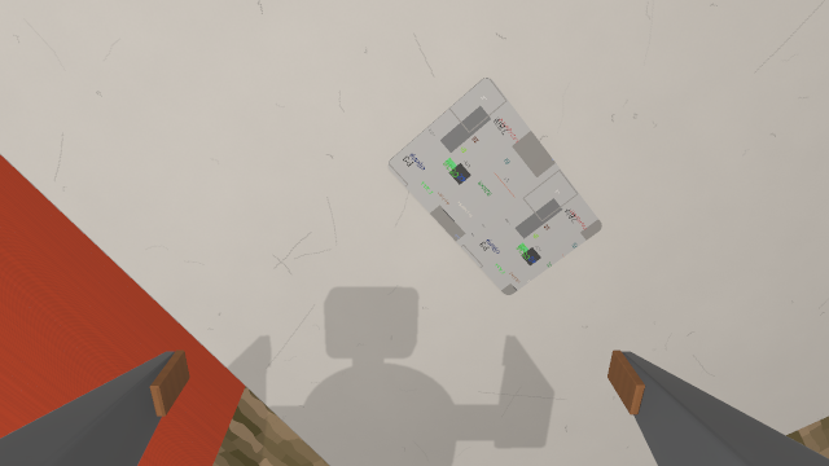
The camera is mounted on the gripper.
- How far does the card at pixel (x=495, y=188) lie from the point of view of this shot (metres)? Answer in a sentence.
- By my estimate, the card at pixel (x=495, y=188) is 0.200 meters from the camera.
- Which way, and how far, should the hand shift sideways to be centered on the card at pixel (x=495, y=188) (metres)? Answer in a sentence.
- Measured sideways from the fingers, the position of the card at pixel (x=495, y=188) is 0.040 meters to the right.
- Does the extended centerline of the gripper come within 0.03 meters of pixel (x=479, y=289)?
- No.
- Would the hand remain short of pixel (x=95, y=34) following a 0.07 meters forward move along its axis?
- Yes.
- How far in front of the tool tip does pixel (x=479, y=289) sit along the approach axis, ignoring sideways offset (metres)? Answer in a sentence.
- Moving straight along its axis, the tool tip reaches the level of pixel (x=479, y=289) after 0.094 meters.
- wrist camera: gripper needs up or down to point at pixel (x=95, y=34)? Answer in a sentence.
- As shown by the wrist cam, the gripper reaches pixel (x=95, y=34) in aim by moving up.
- Along the approach vector, what's the offset from the TCP to pixel (x=548, y=383) (metres)? Answer in a sentence.
- The remaining forward travel before the fingers are even with pixel (x=548, y=383) is 0.096 meters.
